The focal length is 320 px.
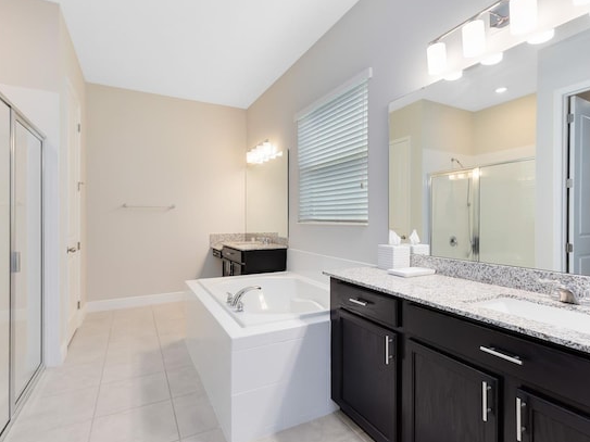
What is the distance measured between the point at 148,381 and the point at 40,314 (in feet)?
3.16

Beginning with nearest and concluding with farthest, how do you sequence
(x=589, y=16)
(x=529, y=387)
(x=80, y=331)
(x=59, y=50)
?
1. (x=529, y=387)
2. (x=589, y=16)
3. (x=59, y=50)
4. (x=80, y=331)

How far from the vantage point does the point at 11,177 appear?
1812 mm

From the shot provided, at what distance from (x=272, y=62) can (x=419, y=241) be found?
2428 millimetres

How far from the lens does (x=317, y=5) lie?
7.90 ft

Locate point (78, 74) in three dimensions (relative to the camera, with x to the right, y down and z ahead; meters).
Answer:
(-2.24, -1.52, 3.32)

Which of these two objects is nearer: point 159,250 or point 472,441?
point 472,441

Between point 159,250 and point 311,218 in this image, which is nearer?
point 311,218

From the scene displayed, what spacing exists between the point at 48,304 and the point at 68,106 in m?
1.74

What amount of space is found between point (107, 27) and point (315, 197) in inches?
90.4

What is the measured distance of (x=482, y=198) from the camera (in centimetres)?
161

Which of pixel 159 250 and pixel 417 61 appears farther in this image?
pixel 159 250

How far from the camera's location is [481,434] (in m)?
1.03

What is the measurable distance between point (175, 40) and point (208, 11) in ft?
1.89

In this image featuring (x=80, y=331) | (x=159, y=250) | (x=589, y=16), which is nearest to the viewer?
(x=589, y=16)

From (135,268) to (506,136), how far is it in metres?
4.07

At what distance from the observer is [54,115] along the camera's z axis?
8.13 feet

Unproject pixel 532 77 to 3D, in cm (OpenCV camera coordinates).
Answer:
(105, -63, 137)

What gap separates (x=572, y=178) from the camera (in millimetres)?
1243

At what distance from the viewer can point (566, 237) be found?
1.27m

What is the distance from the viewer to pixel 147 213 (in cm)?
409

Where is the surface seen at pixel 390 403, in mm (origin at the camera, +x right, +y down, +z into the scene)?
(424, 806, 1395)

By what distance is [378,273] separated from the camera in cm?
182
